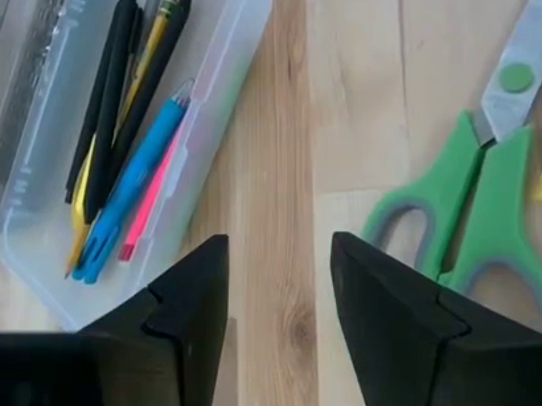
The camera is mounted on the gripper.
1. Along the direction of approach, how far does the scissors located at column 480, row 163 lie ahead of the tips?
Approx. 5.1 centimetres
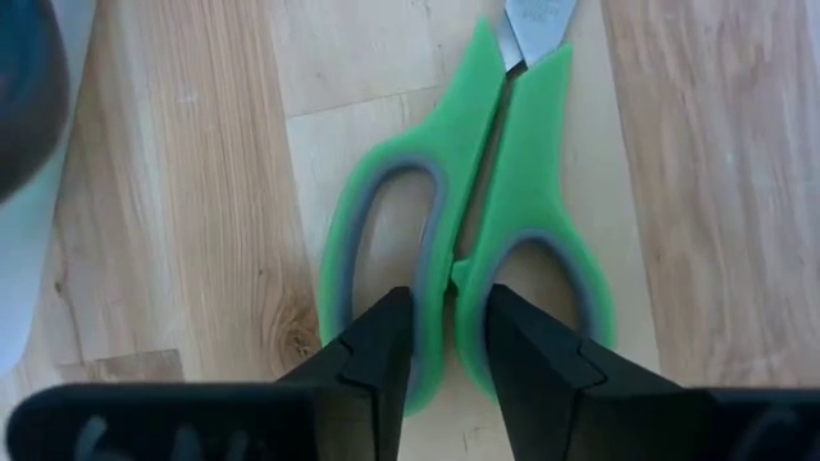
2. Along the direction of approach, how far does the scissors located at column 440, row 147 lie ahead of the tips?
Approx. 0.6 centimetres
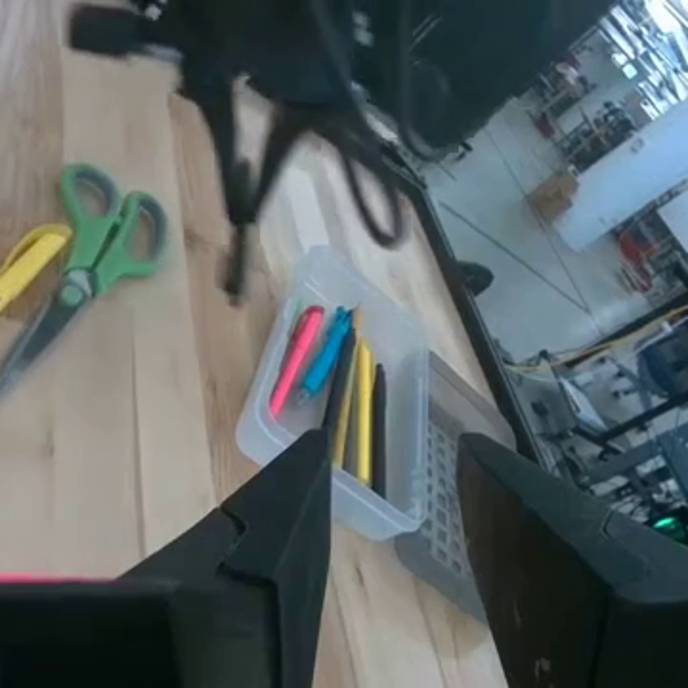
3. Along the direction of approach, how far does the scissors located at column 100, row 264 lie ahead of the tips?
Approx. 24.8 centimetres
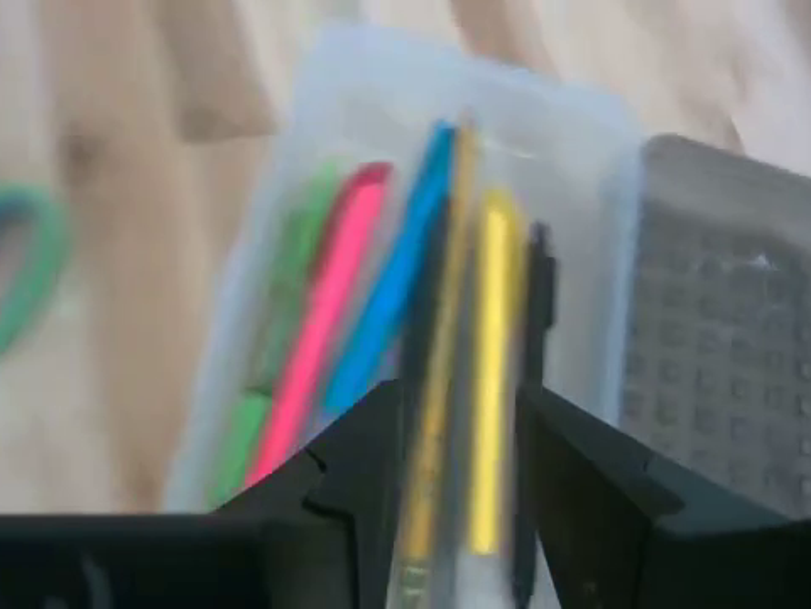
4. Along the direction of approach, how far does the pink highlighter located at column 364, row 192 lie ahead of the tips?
Approx. 11.7 centimetres
